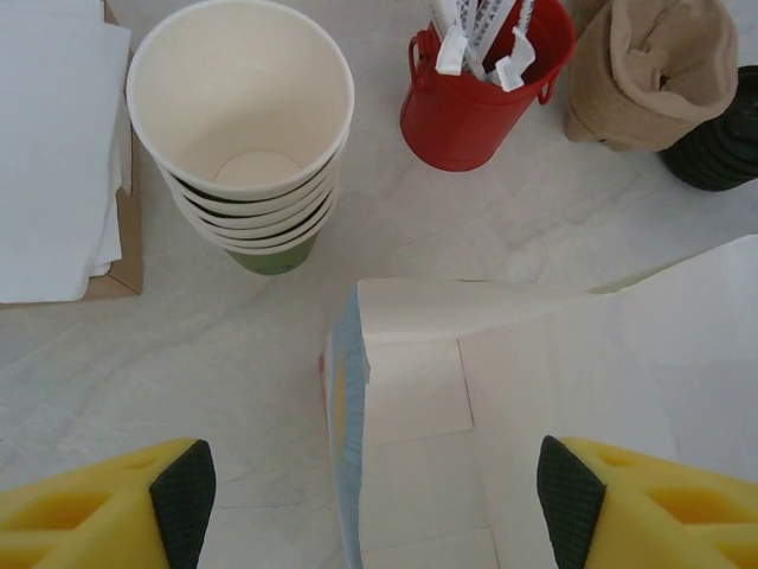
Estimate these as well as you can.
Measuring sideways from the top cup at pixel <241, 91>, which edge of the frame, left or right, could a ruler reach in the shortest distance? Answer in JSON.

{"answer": "left"}

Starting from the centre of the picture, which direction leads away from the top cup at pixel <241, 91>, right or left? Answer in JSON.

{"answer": "right"}

